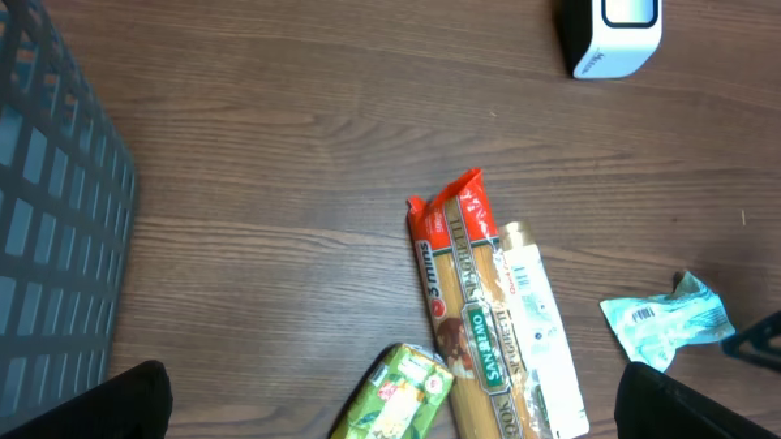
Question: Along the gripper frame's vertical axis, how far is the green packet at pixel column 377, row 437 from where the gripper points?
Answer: Shift 9.1 in down.

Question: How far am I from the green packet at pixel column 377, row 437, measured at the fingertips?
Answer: Looks like 11.3 in.

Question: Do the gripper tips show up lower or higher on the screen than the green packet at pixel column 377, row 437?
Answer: In the photo, the gripper tips appear higher than the green packet at pixel column 377, row 437.

